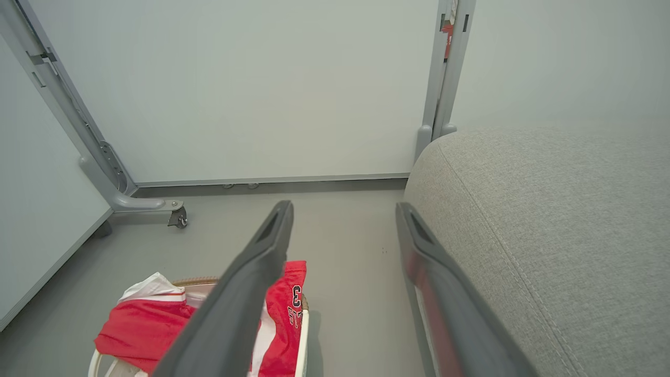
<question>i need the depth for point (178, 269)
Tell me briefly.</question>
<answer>Roughly 67 centimeters from the viewpoint.</answer>
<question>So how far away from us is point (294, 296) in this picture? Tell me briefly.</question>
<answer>41 centimeters or so.</answer>
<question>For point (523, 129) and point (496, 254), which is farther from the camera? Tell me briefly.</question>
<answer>Point (523, 129) is further away.</answer>
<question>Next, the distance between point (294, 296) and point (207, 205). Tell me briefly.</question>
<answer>Best guess: 61 centimeters.</answer>
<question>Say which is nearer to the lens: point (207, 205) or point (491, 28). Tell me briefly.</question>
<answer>Point (491, 28), it seems.</answer>
